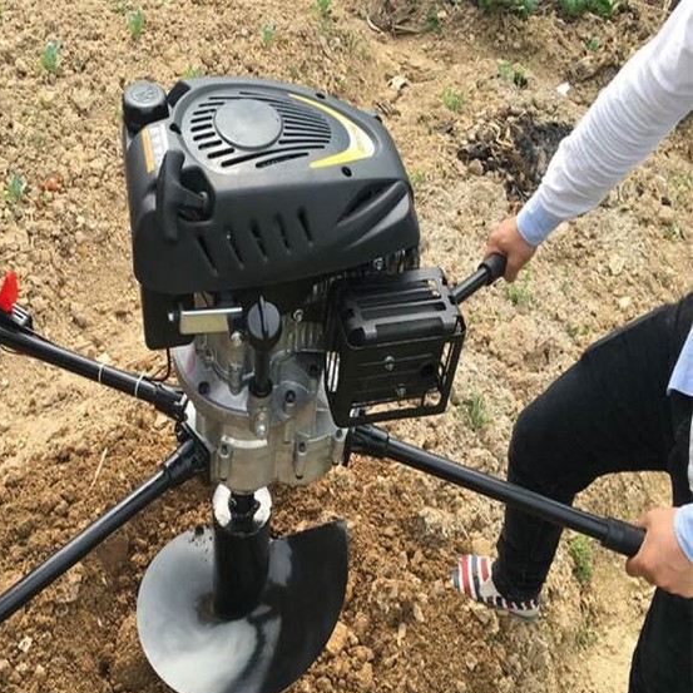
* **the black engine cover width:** 0.34m.
